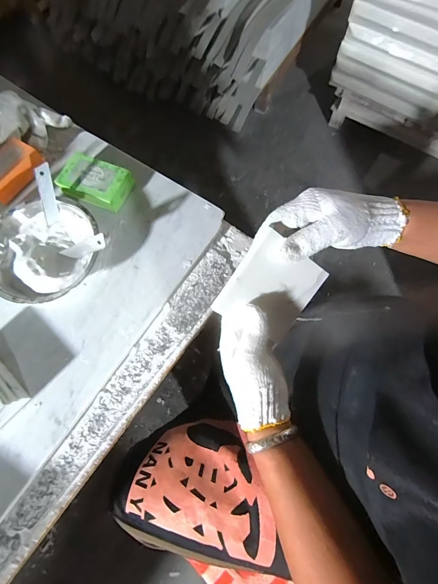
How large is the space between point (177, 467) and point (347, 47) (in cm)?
160.7

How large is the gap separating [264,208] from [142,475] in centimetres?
124.1

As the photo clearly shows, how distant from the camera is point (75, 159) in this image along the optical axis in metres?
0.430

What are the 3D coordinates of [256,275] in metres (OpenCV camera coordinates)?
(0.038, -0.017, 0.303)

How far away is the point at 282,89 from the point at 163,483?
1.878 meters

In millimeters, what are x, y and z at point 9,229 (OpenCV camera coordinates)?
(-283, -84, 395)

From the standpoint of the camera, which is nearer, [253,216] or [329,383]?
[329,383]

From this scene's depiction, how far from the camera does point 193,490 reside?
1.347 ft

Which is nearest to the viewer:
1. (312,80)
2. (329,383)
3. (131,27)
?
(329,383)

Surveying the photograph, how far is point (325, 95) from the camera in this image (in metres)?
1.524

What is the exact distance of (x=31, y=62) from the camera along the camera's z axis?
196.0cm

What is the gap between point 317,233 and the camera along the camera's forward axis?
0.929 feet

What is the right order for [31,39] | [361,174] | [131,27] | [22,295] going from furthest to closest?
[31,39]
[361,174]
[131,27]
[22,295]

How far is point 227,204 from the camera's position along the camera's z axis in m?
1.510

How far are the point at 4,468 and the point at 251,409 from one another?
300 mm

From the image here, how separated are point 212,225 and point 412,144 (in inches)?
56.35

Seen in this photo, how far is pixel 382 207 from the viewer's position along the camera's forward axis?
29.7 cm

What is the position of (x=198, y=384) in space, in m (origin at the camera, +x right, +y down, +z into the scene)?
(-0.080, 0.359, 1.136)

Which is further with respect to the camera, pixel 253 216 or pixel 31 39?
pixel 31 39

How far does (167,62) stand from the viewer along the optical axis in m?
1.323

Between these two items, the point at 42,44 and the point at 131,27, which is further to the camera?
the point at 42,44

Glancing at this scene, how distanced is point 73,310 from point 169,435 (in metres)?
0.267

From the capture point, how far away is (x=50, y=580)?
3.641 feet
